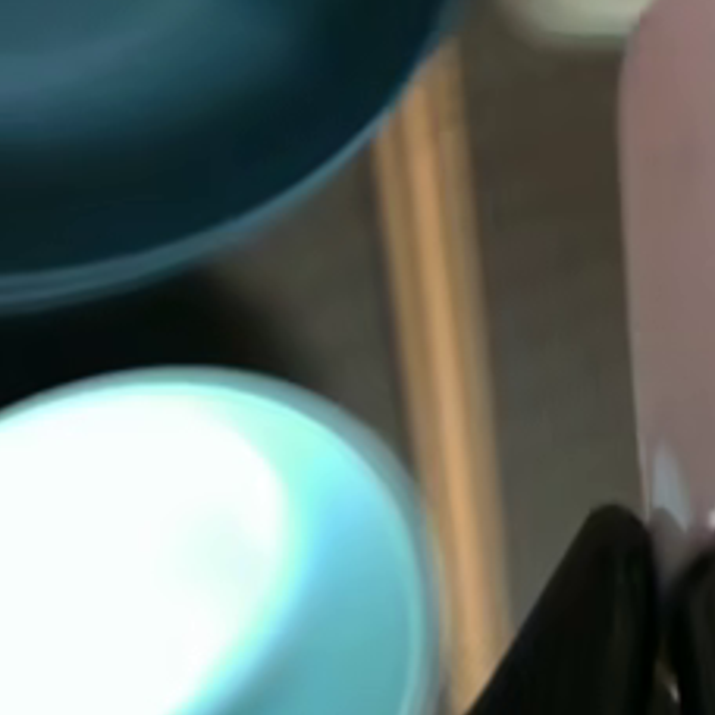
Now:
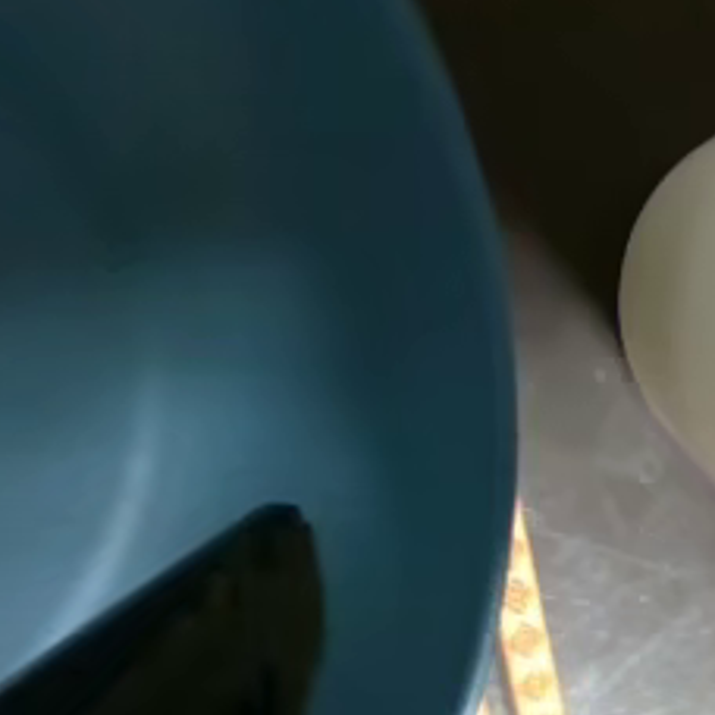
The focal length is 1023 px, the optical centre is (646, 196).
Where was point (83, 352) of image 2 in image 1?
out of view
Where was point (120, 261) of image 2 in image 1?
out of view
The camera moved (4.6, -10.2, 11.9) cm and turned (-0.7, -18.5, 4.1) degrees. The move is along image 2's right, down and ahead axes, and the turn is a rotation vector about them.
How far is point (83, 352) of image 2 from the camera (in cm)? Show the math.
In image 1: out of view, so can't triangulate
Depth ~ 13.9 cm
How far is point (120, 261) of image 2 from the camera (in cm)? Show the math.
In image 1: out of view, so can't triangulate
Depth ~ 13.9 cm
